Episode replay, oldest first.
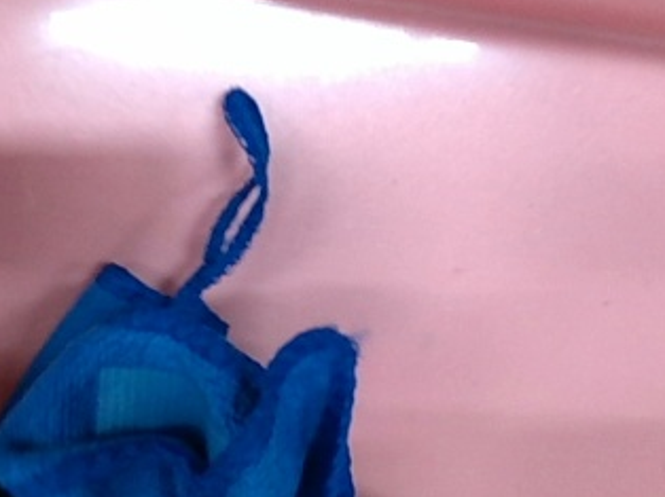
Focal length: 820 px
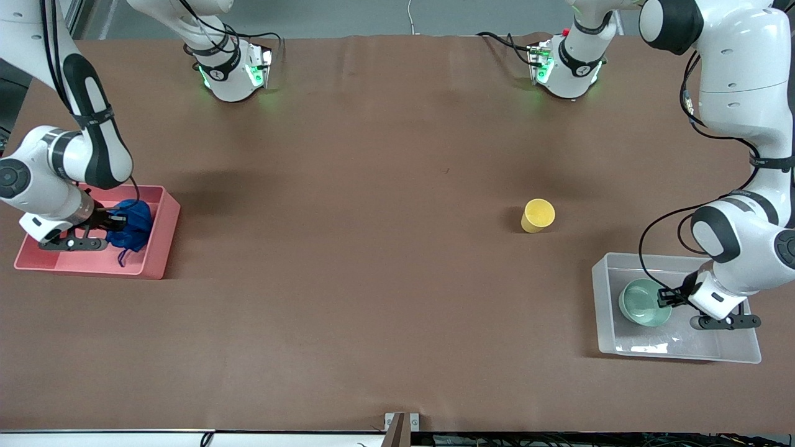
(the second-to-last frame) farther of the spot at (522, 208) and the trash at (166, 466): the spot at (522, 208)
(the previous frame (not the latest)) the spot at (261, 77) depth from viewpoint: 18.9cm
